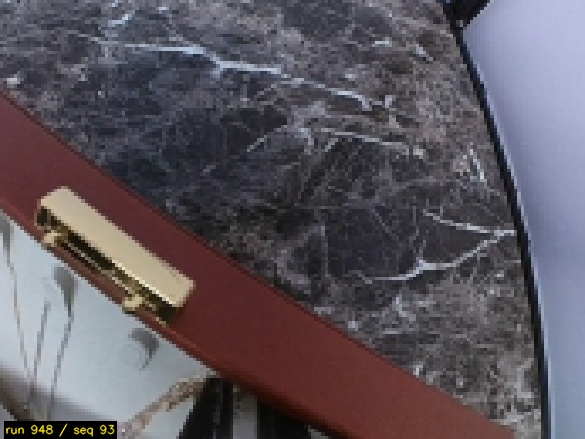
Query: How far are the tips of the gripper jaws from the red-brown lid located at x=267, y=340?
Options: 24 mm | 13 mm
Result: 24 mm
